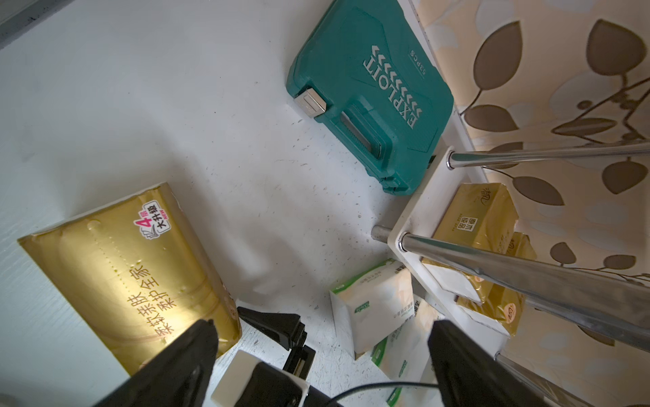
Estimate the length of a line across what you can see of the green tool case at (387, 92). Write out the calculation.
Actual size ≈ 23.9 cm
Opposite edges: (318, 24), (437, 142)
Apparent size = √((437 - 318)² + (142 - 24)²) = 168 px
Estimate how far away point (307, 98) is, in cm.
27.0
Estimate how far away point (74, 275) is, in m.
0.16
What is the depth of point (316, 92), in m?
0.26
